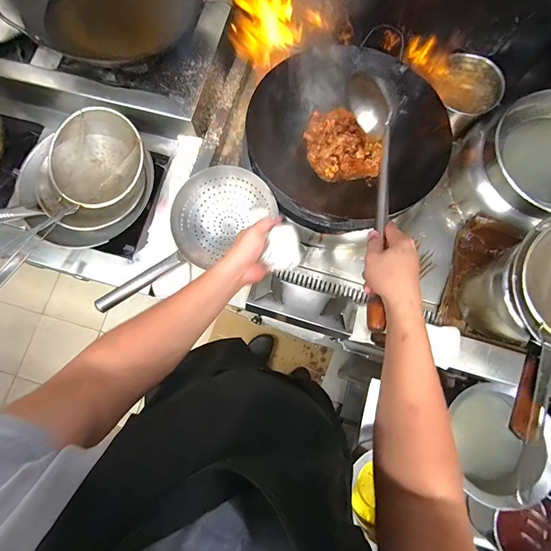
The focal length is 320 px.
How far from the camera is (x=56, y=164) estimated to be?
80.1cm

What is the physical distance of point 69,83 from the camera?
2.788 feet

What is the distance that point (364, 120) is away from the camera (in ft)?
2.196

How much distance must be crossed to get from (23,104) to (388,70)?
3.106 ft

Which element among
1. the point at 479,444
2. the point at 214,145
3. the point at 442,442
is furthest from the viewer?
the point at 479,444

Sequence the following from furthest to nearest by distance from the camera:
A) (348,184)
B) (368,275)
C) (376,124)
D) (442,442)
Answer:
(348,184) → (376,124) → (368,275) → (442,442)

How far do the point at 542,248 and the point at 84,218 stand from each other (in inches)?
37.98

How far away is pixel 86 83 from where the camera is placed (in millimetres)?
841

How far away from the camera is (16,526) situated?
17.3 cm

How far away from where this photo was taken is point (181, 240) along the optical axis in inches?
29.91

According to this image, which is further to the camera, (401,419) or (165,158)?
(165,158)

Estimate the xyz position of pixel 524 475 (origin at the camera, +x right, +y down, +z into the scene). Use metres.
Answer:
(0.597, 0.479, 0.770)

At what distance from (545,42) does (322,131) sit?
506 mm

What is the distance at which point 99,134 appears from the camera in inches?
31.26

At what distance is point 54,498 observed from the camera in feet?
0.631

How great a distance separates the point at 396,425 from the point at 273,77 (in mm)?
700

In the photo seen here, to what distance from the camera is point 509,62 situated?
2.448ft

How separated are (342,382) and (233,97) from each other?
43.08 inches

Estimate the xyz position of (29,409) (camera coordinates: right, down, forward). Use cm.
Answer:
(-23.9, 13.1, 31.3)

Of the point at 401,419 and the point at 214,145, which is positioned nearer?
the point at 401,419

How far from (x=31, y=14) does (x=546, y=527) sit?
1709 mm

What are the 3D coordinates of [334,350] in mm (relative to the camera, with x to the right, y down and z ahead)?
(257, 322, 1392)

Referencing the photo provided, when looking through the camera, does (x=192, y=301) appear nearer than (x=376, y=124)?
Yes
